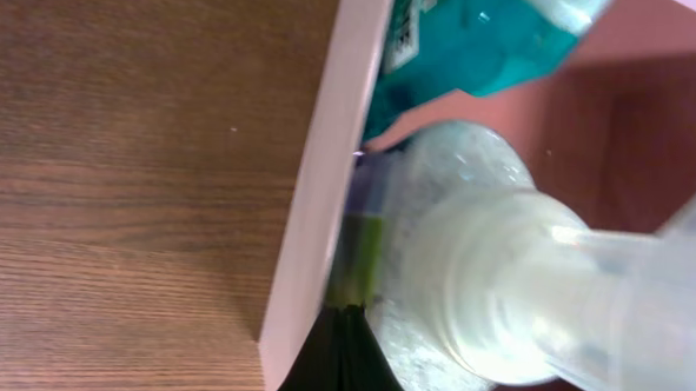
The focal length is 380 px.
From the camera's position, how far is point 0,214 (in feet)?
0.52

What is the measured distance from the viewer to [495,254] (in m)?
0.08

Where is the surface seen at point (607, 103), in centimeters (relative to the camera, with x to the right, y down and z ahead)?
(16.8, -6.0, 24.6)

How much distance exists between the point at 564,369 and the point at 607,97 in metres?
0.24

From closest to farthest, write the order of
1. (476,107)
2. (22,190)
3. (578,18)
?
(578,18) < (22,190) < (476,107)

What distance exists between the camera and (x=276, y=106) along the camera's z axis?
191mm

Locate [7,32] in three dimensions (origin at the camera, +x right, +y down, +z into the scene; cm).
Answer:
(-14.5, -7.0, 16.0)

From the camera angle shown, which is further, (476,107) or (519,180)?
(476,107)

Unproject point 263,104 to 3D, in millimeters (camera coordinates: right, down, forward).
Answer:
(-42, -45, 189)

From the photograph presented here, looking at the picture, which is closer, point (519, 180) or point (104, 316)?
point (519, 180)

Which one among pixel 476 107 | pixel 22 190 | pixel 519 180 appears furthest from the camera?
pixel 476 107

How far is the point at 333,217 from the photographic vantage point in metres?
0.10

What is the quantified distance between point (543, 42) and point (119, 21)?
0.18 metres

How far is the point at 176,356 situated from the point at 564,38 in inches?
7.57

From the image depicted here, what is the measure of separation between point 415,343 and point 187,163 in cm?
13.5

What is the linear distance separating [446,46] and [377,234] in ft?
0.16

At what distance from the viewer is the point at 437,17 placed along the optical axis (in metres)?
0.09

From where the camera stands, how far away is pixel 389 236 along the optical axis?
9.7cm

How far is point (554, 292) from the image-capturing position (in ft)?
0.22

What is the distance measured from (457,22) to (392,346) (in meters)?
0.08

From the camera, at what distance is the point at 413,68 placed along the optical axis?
0.349 feet

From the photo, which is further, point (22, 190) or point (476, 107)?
point (476, 107)

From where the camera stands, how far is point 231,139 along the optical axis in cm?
18.4
